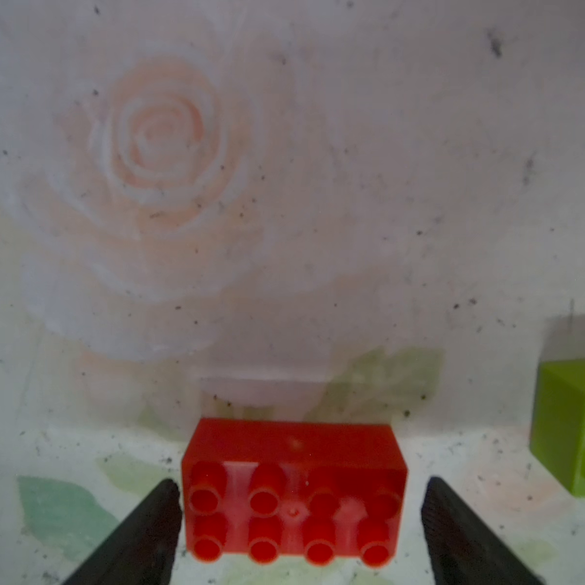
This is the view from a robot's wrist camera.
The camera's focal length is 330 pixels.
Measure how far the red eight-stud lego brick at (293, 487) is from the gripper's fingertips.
0.6 centimeters
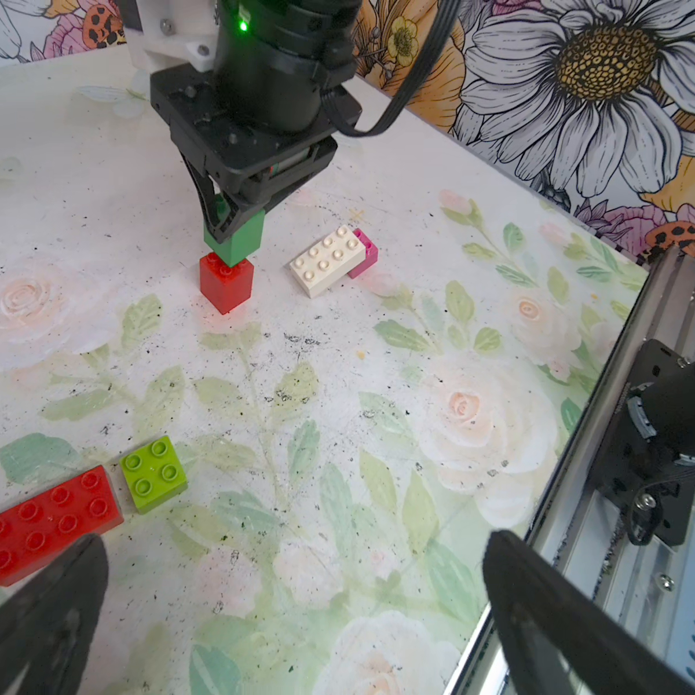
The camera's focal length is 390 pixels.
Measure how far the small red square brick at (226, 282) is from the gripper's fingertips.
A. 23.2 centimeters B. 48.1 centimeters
A
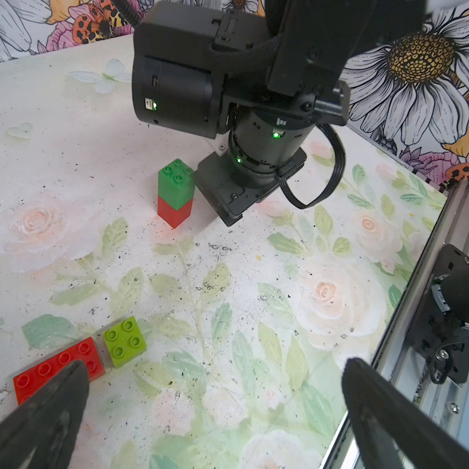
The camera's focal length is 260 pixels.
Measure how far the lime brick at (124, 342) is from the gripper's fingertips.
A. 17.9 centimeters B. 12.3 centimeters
A
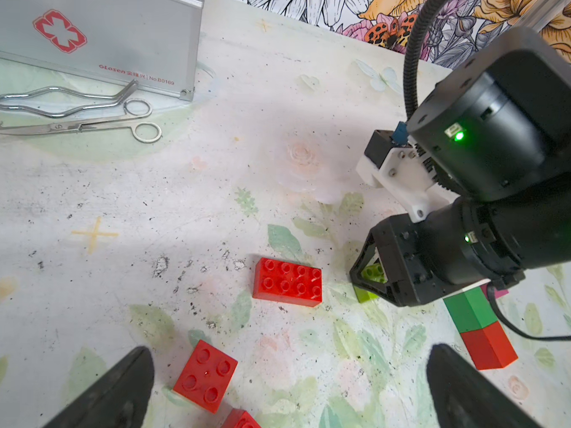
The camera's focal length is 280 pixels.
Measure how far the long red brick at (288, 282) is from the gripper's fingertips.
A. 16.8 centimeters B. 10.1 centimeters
A
